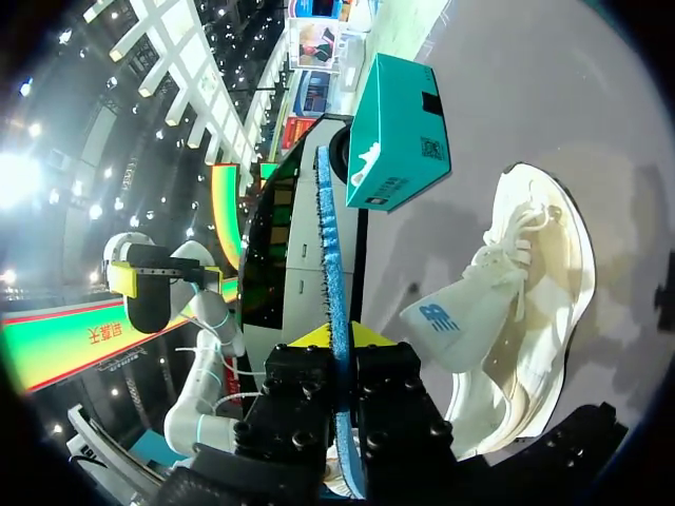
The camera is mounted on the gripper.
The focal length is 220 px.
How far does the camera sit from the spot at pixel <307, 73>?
Approximately 5.83 m.
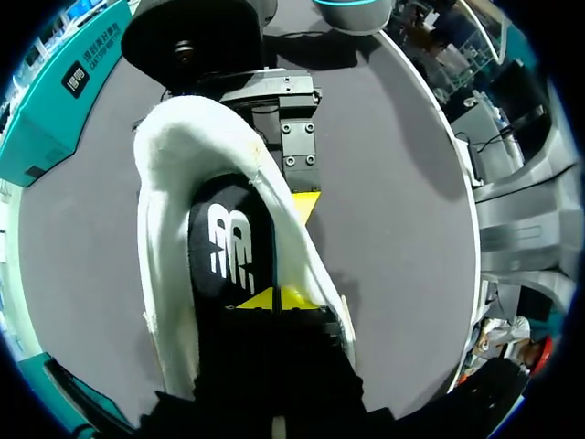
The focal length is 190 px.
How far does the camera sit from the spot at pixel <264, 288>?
Approximately 0.12 m.
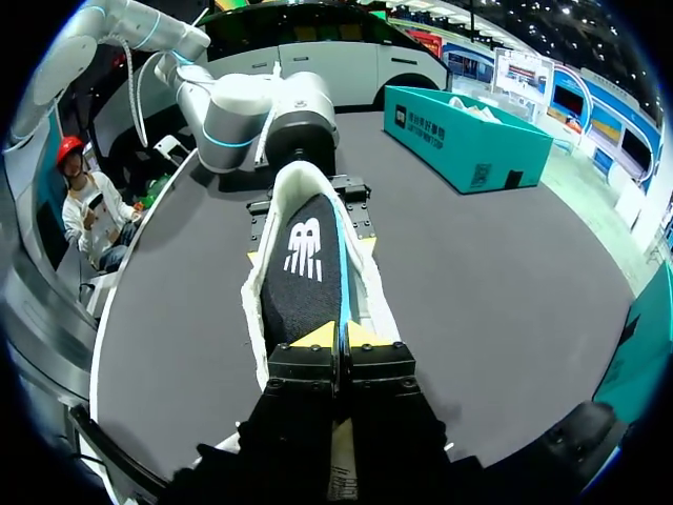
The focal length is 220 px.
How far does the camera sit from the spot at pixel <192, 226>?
Approximately 0.32 m.
